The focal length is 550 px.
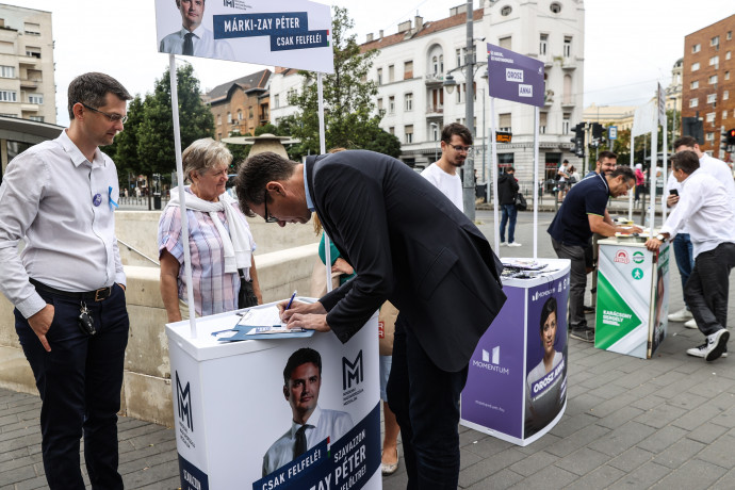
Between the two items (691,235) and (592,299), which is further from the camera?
(592,299)

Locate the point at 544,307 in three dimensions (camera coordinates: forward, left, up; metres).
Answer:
(3.55, -1.15, -0.40)

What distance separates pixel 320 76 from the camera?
2.63 meters

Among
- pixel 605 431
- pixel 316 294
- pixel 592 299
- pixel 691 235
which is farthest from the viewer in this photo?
pixel 592 299

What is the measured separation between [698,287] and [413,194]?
4503 mm

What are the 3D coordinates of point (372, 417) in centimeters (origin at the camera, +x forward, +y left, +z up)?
(266, -2, -83)

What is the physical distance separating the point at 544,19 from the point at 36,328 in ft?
164

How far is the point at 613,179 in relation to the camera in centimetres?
580

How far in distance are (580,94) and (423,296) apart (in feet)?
166

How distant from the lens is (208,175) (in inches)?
120

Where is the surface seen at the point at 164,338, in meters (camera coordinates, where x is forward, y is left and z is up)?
(3.70, 1.36, -0.63)

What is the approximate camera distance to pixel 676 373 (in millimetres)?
4863

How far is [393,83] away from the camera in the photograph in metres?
56.5

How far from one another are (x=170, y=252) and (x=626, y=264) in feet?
14.0

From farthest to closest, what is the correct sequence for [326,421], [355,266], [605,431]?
[605,431] → [326,421] → [355,266]

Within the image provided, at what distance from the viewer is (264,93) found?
77.6 metres

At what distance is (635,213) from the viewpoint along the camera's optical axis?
22.9 metres

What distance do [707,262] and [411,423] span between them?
4.25 meters

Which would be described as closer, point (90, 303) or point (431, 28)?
point (90, 303)

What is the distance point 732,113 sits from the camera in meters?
75.4

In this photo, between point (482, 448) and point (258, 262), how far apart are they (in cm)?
208

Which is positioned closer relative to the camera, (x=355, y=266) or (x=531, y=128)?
(x=355, y=266)

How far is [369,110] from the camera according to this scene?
26516mm
